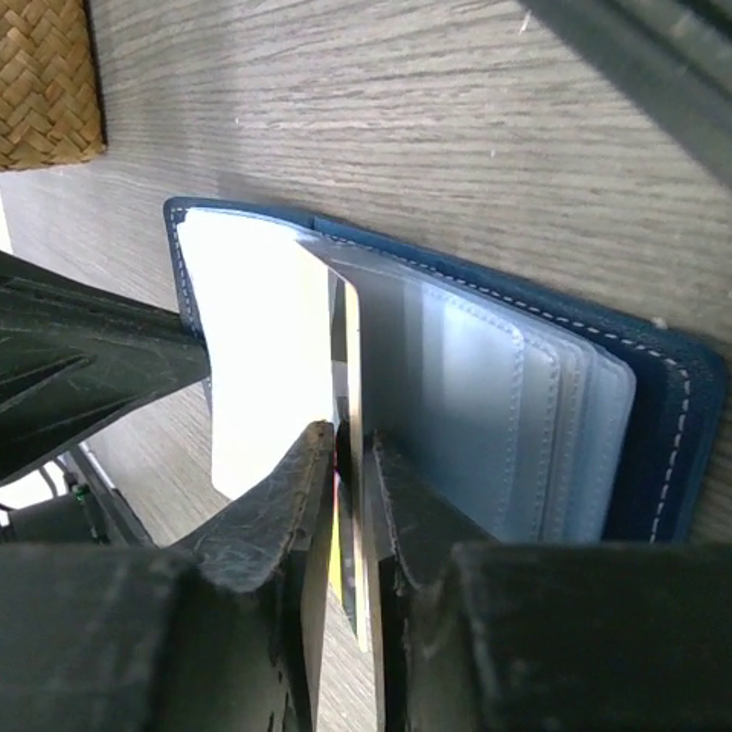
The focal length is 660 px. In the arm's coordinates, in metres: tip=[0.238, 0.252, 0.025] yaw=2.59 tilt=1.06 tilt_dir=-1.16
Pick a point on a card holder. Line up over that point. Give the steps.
Card holder: pixel (673, 366)
Spot straight below the gripper: (401, 426)
Offset right in the image ≈ 0.065 m
Offset up in the image ≈ 0.037 m
Image right, in the arm's axes = (cos(yaw), sin(yaw)) = (cos(2.59), sin(2.59)) = (-0.852, 0.524)
Image up, in the arm's axes = (-sin(yaw), cos(yaw)) = (-0.524, -0.852)
Move = offset right · image right + offset up · image up = 0.065 · (-0.852, 0.524) + 0.037 · (-0.524, -0.852) = (-0.075, 0.003) m
Goal = tip + move = (0.238, 0.252) + (-0.075, 0.003) = (0.163, 0.255) m
Distance to move = √((-0.075)² + 0.003²) = 0.075 m
Lined up before moving (within 0.02 m)? 0.075 ≥ 0.02, so no
